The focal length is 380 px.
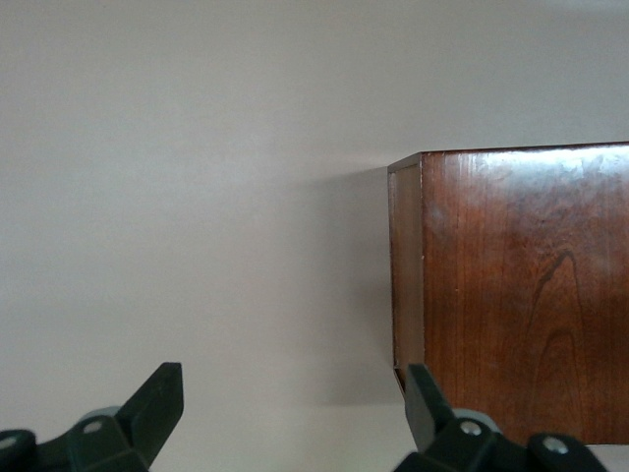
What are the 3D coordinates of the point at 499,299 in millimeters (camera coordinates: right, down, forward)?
(201, 65, 419)

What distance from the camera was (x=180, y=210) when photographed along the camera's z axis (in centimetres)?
62.7

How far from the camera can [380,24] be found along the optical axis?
58.8 centimetres

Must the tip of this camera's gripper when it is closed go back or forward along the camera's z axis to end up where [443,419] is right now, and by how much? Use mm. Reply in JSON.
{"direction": "back", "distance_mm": 50}

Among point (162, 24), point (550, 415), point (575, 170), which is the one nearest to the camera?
point (575, 170)

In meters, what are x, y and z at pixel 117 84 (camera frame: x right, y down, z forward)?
(-0.321, -0.250, 0.605)

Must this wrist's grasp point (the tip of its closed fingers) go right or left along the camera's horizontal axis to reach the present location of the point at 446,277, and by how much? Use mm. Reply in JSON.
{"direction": "right", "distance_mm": 152}

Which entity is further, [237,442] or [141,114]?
[237,442]

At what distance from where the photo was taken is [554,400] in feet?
1.414

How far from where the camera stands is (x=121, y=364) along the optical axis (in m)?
0.659

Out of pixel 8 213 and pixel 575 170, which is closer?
pixel 575 170

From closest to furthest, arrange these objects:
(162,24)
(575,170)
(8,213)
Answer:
(575,170) < (162,24) < (8,213)

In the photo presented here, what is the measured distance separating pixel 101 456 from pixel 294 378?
0.592 metres

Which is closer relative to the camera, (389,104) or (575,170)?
(575,170)

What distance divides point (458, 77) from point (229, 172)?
393mm

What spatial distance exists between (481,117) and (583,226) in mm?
265

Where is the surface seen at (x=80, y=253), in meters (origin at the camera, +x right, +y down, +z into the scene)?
(-0.401, 0.022, 0.638)

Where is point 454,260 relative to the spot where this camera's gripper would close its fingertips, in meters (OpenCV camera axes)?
(0.160, -0.041, 0.251)

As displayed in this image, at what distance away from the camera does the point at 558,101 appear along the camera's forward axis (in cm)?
59.6

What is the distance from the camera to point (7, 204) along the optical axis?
0.630 meters

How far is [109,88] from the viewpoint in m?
0.606

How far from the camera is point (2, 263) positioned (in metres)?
0.642

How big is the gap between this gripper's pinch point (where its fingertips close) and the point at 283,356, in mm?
508

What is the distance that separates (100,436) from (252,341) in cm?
56.4

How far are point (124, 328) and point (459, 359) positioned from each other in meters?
0.541

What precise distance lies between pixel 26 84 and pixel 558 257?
0.804 metres

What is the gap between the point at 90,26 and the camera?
59.6 cm
